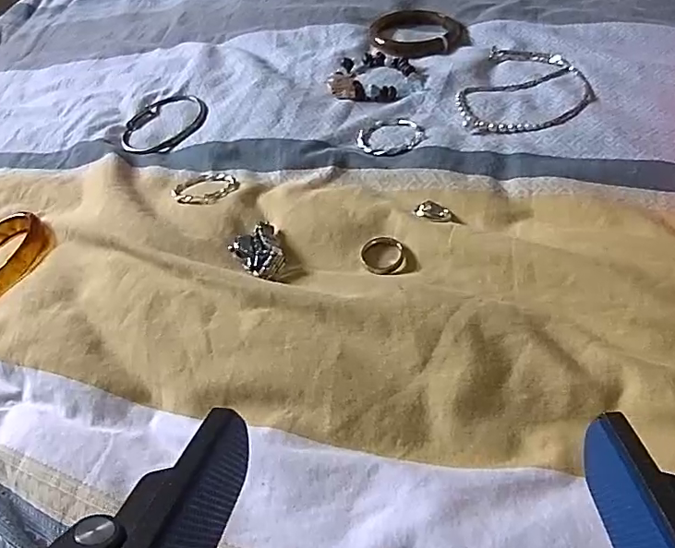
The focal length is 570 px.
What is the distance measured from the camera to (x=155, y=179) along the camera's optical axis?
1.188 ft

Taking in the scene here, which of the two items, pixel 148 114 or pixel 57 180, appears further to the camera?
pixel 148 114

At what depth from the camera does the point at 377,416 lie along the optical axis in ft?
0.703

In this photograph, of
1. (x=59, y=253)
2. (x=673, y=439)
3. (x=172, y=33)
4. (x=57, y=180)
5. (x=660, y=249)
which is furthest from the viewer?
(x=172, y=33)

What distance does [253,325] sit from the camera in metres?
0.250

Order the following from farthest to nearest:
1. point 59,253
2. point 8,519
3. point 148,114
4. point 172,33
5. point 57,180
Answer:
point 172,33, point 148,114, point 57,180, point 59,253, point 8,519

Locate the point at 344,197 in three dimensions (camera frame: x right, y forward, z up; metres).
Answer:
(0.004, 0.307, 0.041)

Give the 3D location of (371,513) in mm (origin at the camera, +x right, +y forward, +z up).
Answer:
(10, 182, -81)

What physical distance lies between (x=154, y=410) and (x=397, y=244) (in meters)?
0.138

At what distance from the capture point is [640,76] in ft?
1.102

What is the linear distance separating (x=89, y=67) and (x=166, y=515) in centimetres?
60.4

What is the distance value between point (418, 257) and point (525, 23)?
0.886 ft

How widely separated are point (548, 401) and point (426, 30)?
0.356 meters

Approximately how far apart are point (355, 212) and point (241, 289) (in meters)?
0.074

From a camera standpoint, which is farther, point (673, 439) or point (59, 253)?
point (59, 253)

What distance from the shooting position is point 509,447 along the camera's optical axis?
197 mm

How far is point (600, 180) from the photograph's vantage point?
0.278 m

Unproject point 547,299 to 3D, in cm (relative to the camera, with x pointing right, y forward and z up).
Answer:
(8.9, 23.3, -1.1)

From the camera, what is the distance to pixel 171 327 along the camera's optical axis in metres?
0.261

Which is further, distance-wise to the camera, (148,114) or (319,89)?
(148,114)

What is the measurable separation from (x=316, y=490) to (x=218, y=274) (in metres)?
0.122

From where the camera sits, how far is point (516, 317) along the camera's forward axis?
0.748 ft

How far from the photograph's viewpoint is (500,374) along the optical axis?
0.701 feet
